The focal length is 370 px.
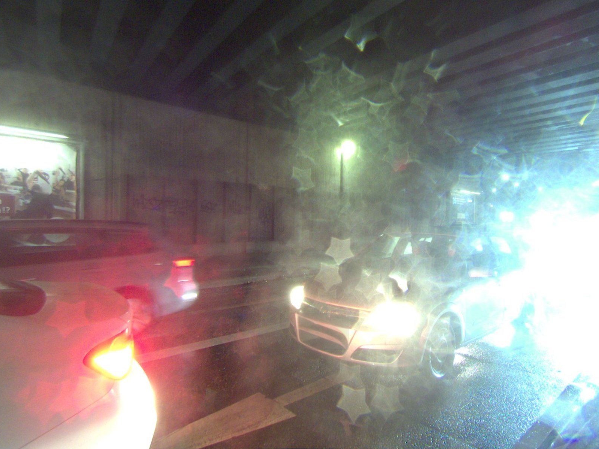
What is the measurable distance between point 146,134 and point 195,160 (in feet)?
5.40

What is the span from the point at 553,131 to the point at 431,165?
6.93 metres

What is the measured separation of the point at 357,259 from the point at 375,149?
16.5 m

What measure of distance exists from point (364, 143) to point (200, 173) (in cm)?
990

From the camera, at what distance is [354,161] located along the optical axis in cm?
1727

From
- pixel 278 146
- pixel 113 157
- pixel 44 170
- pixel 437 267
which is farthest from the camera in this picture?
pixel 278 146

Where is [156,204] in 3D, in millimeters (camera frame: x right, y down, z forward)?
(-4263, -561, 11051)

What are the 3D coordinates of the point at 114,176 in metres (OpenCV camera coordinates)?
(-5.15, -1.30, 10.30)

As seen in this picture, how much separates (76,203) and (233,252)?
506cm

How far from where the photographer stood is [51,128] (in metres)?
9.24

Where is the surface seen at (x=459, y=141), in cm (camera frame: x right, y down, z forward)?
(790, -392, 1836)

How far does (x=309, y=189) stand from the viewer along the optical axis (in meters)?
15.4

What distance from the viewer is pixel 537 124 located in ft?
48.0

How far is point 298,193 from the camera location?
1492 centimetres

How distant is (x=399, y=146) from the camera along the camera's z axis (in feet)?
64.7

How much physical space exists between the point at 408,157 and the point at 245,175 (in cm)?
1079

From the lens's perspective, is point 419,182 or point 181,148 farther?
point 419,182

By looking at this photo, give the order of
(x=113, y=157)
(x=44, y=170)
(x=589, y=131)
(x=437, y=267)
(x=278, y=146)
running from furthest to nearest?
(x=589, y=131)
(x=278, y=146)
(x=113, y=157)
(x=44, y=170)
(x=437, y=267)

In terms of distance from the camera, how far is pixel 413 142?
1924 cm

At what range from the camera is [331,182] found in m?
16.2

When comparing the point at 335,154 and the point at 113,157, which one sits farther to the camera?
the point at 335,154

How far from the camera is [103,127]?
33.0 feet

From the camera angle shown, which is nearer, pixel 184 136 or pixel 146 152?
pixel 146 152
